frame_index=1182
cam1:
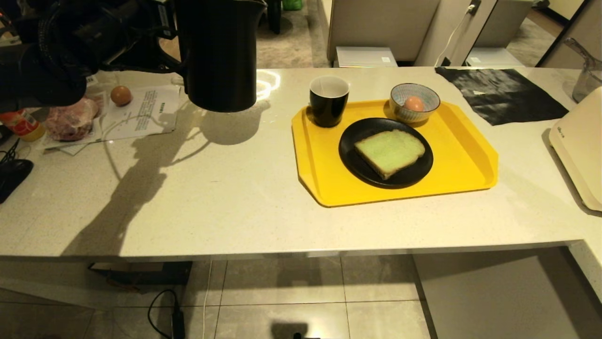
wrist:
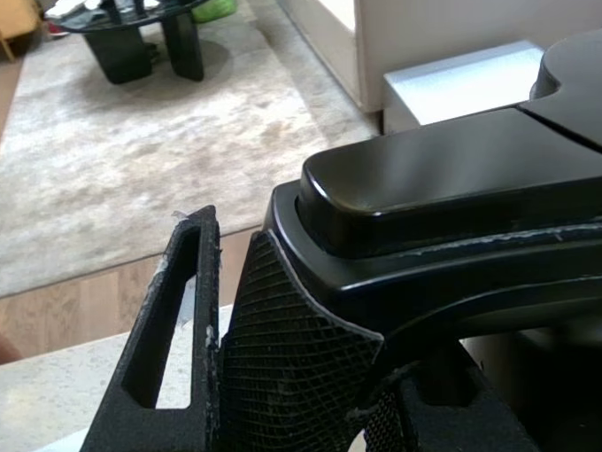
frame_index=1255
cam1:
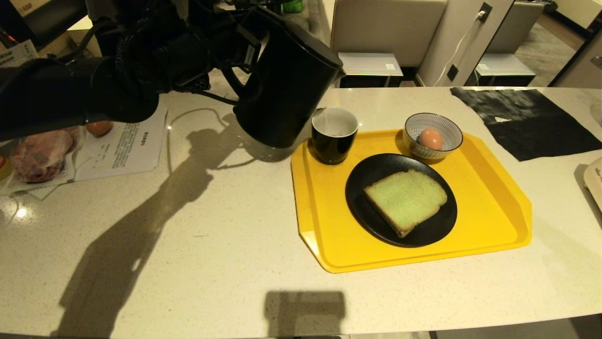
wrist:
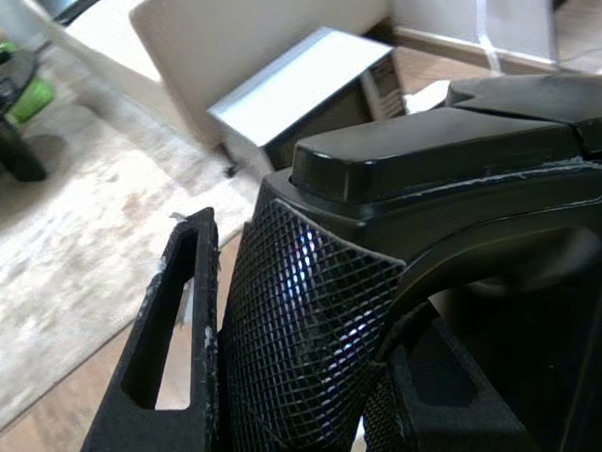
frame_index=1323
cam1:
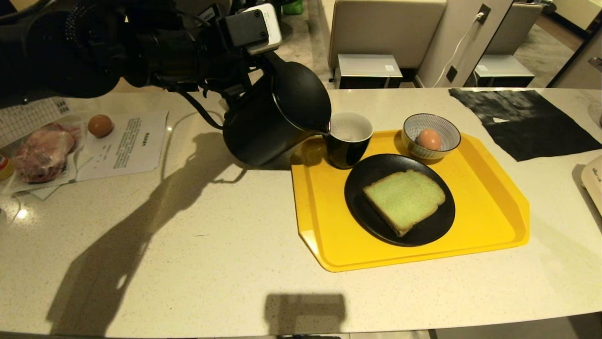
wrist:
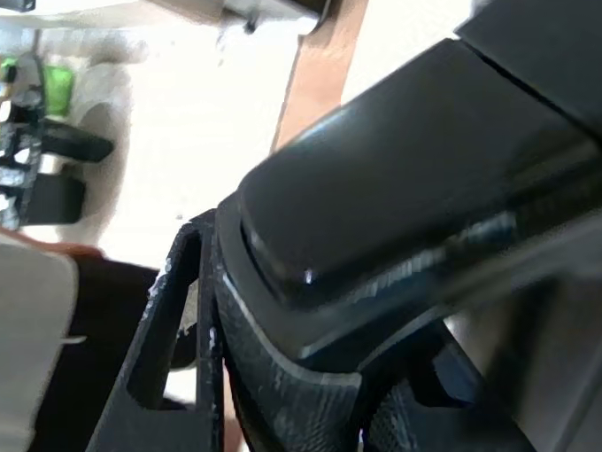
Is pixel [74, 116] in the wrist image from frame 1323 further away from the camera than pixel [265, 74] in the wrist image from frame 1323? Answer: Yes
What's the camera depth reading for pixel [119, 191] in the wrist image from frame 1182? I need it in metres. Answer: Approx. 2.11 meters
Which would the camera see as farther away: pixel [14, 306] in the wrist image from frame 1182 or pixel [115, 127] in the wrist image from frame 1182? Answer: Pixel [115, 127] in the wrist image from frame 1182
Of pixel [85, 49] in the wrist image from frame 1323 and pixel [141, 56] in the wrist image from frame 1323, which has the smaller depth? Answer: Pixel [141, 56] in the wrist image from frame 1323
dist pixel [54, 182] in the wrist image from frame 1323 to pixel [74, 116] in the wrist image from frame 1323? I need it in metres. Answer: Approx. 0.53 meters
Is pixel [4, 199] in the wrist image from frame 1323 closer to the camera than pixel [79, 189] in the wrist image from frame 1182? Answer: No
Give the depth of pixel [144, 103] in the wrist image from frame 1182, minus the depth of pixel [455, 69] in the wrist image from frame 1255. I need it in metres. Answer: 0.67 meters
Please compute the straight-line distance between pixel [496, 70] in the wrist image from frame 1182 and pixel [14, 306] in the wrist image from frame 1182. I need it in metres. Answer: Approx. 1.64 meters
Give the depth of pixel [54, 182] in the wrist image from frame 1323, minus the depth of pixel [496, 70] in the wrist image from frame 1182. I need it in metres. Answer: 0.83 meters
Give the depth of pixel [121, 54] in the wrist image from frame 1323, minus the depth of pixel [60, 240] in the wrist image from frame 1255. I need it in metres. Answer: 0.55 meters
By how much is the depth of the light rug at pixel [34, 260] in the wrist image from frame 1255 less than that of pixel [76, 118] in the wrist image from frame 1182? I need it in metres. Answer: 0.53 meters
